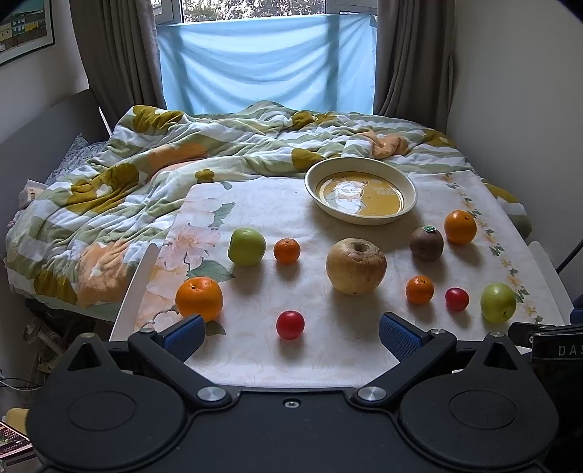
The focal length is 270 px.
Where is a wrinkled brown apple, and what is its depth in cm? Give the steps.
Position in the image: (355, 261)
Opposite edges: (326, 261), (384, 272)
Apparent size = sqrt((384 - 326)^2 + (272 - 261)^2) = 59 px
True size ≈ 6.8 cm
Depth = focal length * true size / apparent size = 270 * 6.8 / 59 = 31.1 cm
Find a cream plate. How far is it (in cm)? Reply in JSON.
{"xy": [327, 168], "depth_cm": 49.6}
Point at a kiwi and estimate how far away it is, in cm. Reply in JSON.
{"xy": [426, 243], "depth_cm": 33.8}
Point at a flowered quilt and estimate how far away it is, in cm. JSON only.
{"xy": [75, 248], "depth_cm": 65.5}
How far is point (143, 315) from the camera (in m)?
0.306
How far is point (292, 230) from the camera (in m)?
0.410
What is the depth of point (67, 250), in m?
0.654
